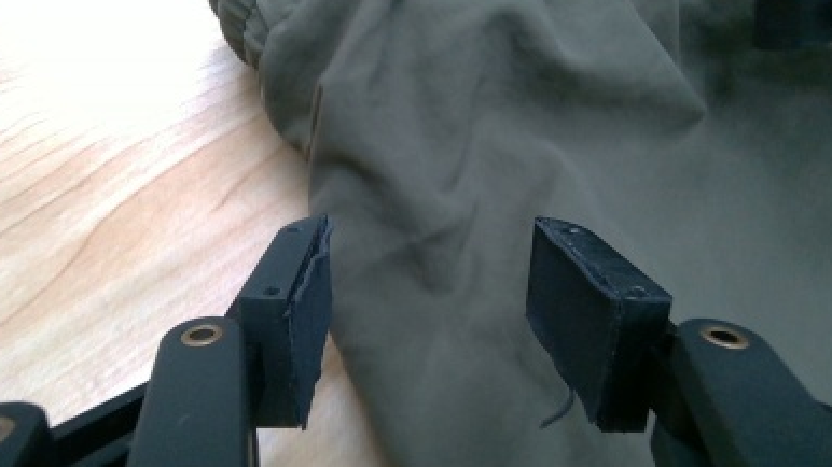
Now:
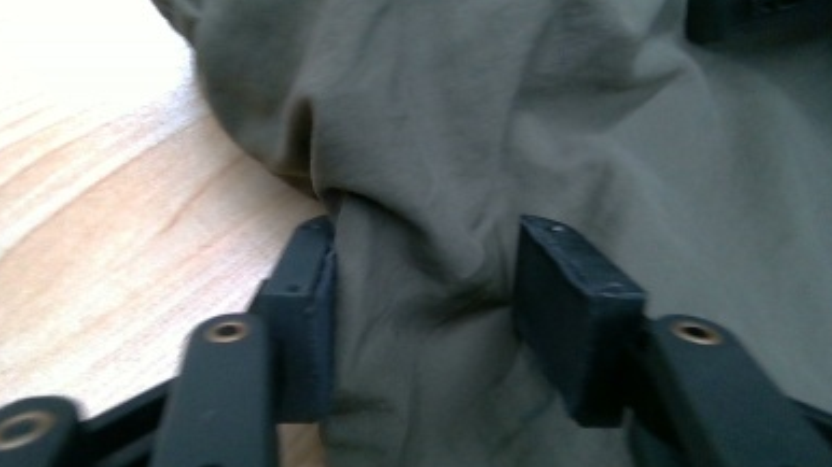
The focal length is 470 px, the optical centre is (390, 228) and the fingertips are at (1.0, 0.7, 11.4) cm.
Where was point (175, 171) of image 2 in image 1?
[224, 163]
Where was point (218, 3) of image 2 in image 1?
[277, 40]
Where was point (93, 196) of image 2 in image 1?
[163, 182]
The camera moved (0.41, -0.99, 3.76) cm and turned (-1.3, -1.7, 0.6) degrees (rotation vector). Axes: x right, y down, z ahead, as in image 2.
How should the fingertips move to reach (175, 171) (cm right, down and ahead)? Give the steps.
Same point in image 1: (224, 163)
Lens distortion: small
With the camera's turn undone = (224, 163) rotated by (1.3, 1.7, -0.6) degrees = (238, 154)
Parallax in x = 238 − 175 = 63 px
Pixels from centre = 238 − 390 = -152 px
Depth = (focal length × move right − pixels from centre × move ahead) ÷ parallax = (470 × 0.41 − (-152) × 3.76) ÷ 63 = (192.7 − (-571.52)) ÷ 63 = 764.22 ÷ 63 = 12.1 cm
Right of the camera = (x − centre x) × depth ÷ focal length = (175 − 390) × 12.1 ÷ 470 = -5.5 cm
Down from the camera = (y − centre y) × depth ÷ focal length = (171 − 228) × 12.1 ÷ 470 = -1.5 cm
Offset = (right, down, depth) − fingertips = (-5.5, -1.5, 12.1) − (1.0, 0.7, 11.4) = (-6.5, -2.2, 0.7) cm
Between the fingers? no
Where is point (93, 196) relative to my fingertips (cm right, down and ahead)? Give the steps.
Same point in image 1: (163, 182)
Lens distortion: small
With the camera's turn undone = (163, 182) rotated by (1.3, 1.7, -0.6) degrees = (179, 174)
Parallax in x = 179 − 93 = 86 px
Pixels from centre = 179 − 390 = -211 px
Depth = (focal length × move right − pixels from centre × move ahead) ÷ parallax = (470 × 0.41 − (-211) × 3.76) ÷ 86 = (192.7 − (-793.36)) ÷ 86 = 986.06 ÷ 86 = 11.5 cm
Right of the camera = (x − centre x) × depth ÷ focal length = (93 − 390) × 11.5 ÷ 470 = -7.3 cm
Down from the camera = (y − centre y) × depth ÷ focal length = (196 − 228) × 11.5 ÷ 470 = -0.8 cm
Offset = (right, down, depth) − fingertips = (-7.3, -0.8, 11.5) − (1.0, 0.7, 11.4) = (-8.3, -1.5, 0.1) cm
Between the fingers? no
